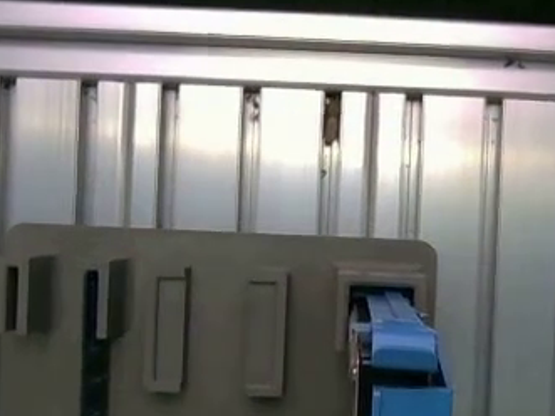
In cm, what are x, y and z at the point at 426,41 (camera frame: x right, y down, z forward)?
(7.3, -8.2, 32.3)

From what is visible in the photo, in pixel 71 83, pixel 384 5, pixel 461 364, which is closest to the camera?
pixel 461 364

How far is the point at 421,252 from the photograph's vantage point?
0.316m

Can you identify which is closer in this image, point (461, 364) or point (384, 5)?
point (461, 364)

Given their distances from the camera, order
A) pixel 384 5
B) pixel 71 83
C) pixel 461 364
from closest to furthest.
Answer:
pixel 461 364 → pixel 71 83 → pixel 384 5

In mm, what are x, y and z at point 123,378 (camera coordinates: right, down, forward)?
(-73, 82, 327)

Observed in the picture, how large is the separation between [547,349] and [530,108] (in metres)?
0.121

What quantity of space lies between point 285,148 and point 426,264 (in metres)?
0.089

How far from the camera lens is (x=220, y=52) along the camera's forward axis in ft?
1.105

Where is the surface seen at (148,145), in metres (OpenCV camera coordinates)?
(-0.062, -0.031, 0.338)

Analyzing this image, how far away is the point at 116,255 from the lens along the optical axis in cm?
32.7

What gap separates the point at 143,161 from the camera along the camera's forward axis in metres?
0.338

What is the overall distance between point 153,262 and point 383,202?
11.4cm

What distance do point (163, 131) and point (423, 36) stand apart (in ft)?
0.448

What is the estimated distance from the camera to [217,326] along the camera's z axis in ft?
1.057

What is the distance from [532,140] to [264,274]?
147 mm

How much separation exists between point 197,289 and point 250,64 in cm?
11.3

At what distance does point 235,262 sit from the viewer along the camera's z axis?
0.322 metres

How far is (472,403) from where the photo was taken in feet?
1.048

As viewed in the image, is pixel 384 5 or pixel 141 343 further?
pixel 384 5

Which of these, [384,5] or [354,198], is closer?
[354,198]

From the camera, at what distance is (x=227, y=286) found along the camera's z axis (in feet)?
1.056

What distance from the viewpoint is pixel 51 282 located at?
1.077 feet
